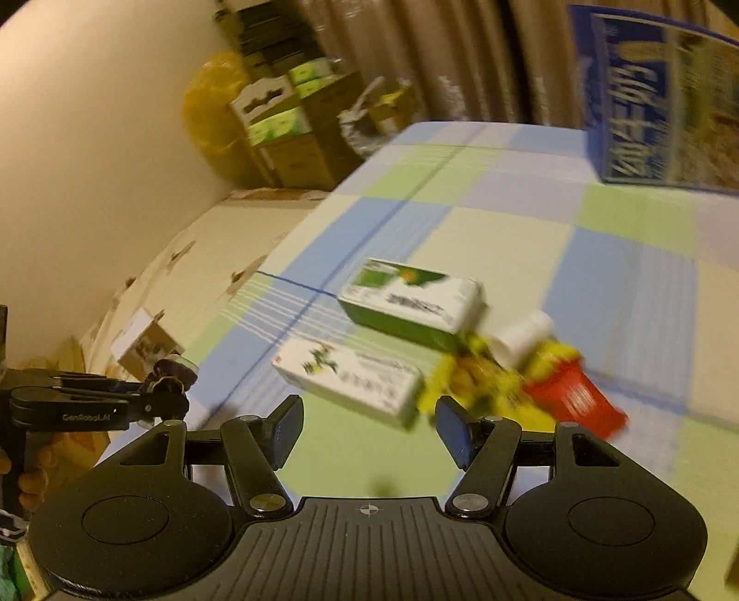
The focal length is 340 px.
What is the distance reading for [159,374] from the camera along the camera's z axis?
242 mm

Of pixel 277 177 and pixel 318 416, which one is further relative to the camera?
pixel 277 177

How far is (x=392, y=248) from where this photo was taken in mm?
378

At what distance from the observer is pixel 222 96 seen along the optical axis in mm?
1152

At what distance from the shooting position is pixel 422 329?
263 millimetres

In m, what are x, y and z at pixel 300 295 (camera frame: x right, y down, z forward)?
(-0.075, -0.028, 0.379)

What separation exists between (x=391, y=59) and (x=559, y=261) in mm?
1571

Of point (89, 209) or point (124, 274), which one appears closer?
point (89, 209)

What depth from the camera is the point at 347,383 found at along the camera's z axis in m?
0.251

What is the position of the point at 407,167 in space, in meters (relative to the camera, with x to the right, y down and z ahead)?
(0.061, -0.235, 0.497)

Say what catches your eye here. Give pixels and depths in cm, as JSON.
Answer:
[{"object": "white box", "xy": [351, 379], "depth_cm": 25.2}]

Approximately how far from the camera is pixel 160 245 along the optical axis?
1.446 metres

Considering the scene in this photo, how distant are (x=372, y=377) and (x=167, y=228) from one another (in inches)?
63.83

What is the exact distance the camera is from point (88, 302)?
1.259 metres

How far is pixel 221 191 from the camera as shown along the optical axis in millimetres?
1567

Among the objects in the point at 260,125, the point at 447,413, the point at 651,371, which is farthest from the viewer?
the point at 260,125

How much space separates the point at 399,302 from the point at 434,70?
61.00 inches

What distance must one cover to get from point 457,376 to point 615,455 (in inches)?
6.78
